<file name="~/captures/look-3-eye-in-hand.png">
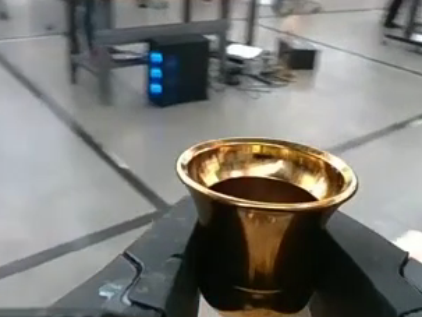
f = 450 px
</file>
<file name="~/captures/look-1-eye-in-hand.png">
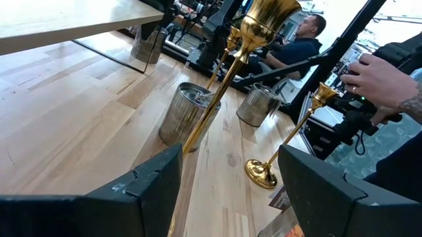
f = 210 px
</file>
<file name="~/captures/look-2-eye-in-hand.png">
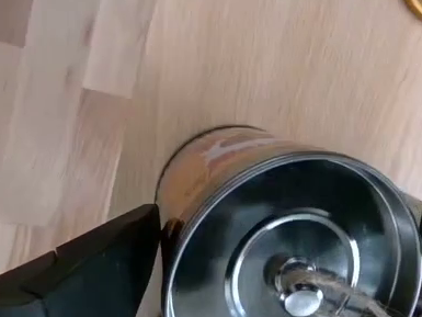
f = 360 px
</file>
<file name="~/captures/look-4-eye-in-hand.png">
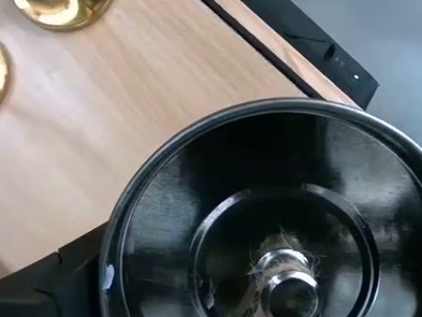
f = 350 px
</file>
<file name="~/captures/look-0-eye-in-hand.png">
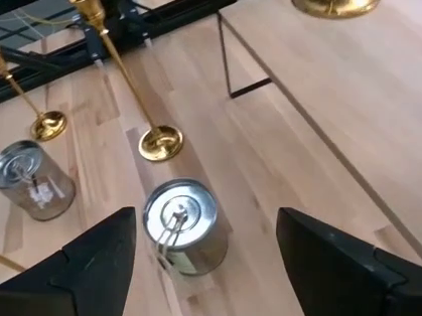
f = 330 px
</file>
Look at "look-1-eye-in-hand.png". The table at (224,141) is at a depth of 0.45 meters.
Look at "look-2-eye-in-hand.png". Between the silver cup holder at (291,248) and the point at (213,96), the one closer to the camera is the silver cup holder at (291,248).
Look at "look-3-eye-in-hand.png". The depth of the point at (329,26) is 5.90 meters.
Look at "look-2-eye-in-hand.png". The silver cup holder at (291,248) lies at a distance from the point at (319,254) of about 0.01 meters.
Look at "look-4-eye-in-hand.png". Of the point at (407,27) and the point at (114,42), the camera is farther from the point at (407,27).
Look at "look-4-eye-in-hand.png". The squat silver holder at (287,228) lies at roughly 0.07 meters from the camera.
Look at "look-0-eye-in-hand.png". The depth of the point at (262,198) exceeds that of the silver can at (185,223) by 0.10 meters.
